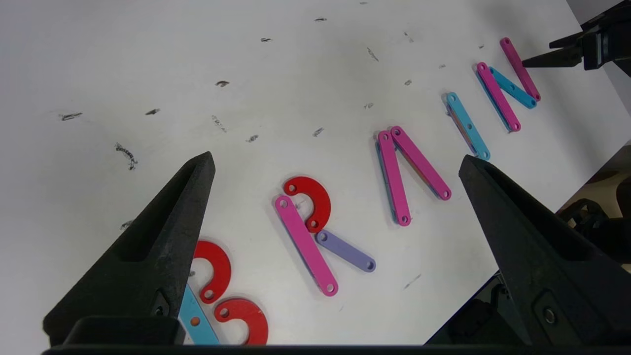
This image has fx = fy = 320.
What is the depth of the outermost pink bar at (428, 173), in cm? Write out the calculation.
True size ≈ 13.0 cm
Endpoints: (392, 127), (449, 199)
Apparent size = √((449 − 392)² + (199 − 127)²) = 92 px
Distance from the camera = focal length × true size ÷ apparent size = 320 × 13.0 ÷ 92 = 45.2 cm
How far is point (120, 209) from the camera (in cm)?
32.5
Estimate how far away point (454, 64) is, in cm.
51.7
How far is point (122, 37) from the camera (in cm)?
36.0
